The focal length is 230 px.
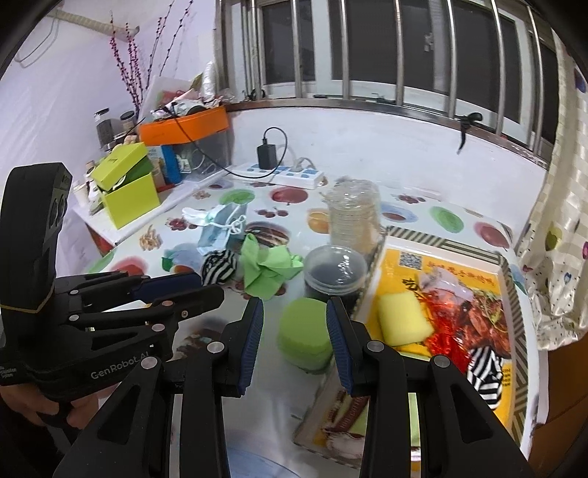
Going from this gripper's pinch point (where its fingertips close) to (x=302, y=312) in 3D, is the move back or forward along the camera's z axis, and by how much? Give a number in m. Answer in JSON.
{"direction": "forward", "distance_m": 0.063}

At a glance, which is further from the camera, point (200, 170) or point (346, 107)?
point (200, 170)

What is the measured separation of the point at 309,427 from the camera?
0.142m

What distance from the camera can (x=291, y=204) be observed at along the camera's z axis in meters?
0.478

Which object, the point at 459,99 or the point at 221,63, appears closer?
the point at 459,99

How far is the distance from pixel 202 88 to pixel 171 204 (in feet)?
1.289

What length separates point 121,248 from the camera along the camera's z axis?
35.7 centimetres

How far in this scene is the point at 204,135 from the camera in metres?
0.547

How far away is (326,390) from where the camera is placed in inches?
6.54

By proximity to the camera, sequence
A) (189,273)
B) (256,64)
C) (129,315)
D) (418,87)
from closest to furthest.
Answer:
(129,315) → (189,273) → (418,87) → (256,64)

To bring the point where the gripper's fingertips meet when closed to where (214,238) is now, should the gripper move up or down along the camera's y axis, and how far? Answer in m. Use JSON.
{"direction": "up", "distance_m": 0.049}

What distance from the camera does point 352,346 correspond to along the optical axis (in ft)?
0.263

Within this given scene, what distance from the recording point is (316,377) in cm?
19.7

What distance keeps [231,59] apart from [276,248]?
738mm

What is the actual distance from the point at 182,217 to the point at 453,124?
672 millimetres

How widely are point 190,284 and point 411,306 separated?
21.9 cm

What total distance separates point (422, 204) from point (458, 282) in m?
0.311

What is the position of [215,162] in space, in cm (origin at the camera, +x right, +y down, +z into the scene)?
(-25.6, -27.9, 68.5)

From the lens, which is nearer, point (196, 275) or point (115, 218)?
point (196, 275)

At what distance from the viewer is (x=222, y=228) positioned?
30.3 centimetres

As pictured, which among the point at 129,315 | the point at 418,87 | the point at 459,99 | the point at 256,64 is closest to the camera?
the point at 129,315

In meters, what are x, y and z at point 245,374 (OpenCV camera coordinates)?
(-0.017, 0.047, 0.072)

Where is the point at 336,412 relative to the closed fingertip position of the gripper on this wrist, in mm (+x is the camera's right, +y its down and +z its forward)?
(36, 104, 22)

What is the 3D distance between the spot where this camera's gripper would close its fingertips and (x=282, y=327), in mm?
63

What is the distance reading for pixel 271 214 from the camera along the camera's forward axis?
44.8cm

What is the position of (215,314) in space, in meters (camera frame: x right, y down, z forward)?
(-0.095, 0.084, 0.261)

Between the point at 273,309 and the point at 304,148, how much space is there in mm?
504
